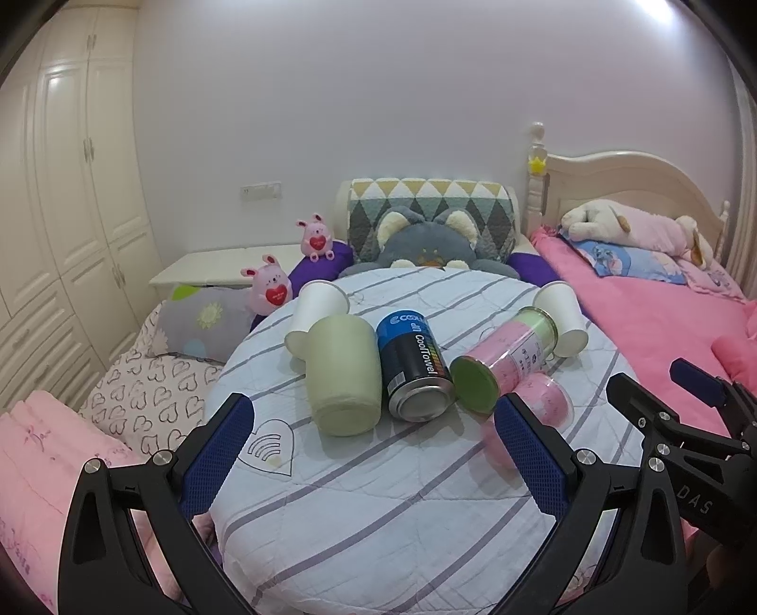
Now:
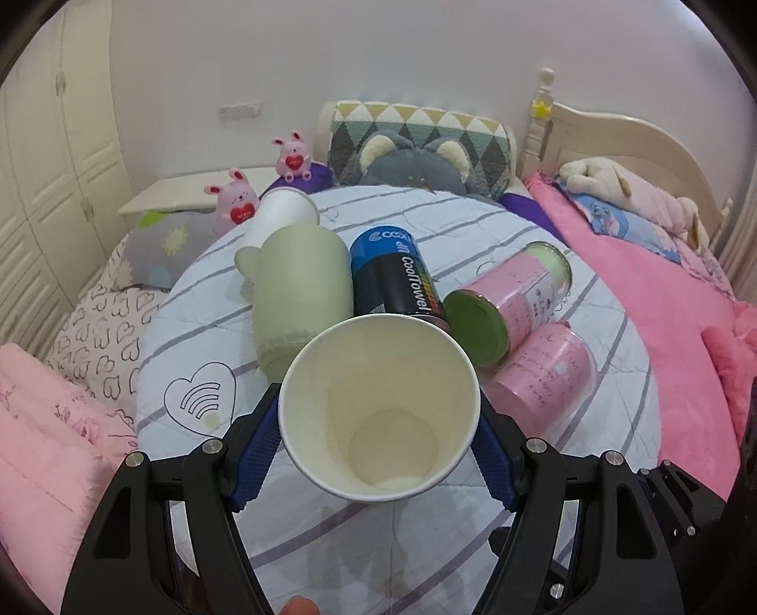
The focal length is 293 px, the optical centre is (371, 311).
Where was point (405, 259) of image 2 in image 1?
[418, 336]
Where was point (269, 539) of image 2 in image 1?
[323, 542]
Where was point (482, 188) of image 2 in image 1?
[491, 252]
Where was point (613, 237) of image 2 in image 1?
[617, 276]
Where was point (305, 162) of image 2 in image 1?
[328, 242]
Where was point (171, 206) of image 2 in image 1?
[203, 280]
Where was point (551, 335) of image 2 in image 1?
[532, 382]
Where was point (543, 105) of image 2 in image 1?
[538, 160]
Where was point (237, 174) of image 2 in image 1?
[269, 258]
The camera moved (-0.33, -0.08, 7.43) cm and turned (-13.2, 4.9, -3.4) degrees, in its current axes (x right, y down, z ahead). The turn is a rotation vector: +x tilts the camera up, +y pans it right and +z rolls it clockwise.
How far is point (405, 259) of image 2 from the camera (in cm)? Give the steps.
Match in image 1: (418, 336)
Lens distortion: small
Corrected for the turn = (418, 336) rotated by (13.2, -4.9, 3.4) degrees = (393, 270)
Disparity in x = 393 - 405 = -12 px
Pixels from centre = 393 - 371 = 22 px
Depth = (focal length · move right - pixels from centre · move ahead) / disparity = (293 · (-0.33) - 22 · 7.43) / (-12) = (-96.69 - 163.46) / (-12) = -260.15 / (-12) = 21.7 cm
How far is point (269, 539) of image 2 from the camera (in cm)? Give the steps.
Match in image 1: (323, 542)
Lens distortion: too large to triangulate
Depth ≈ 12.1 cm
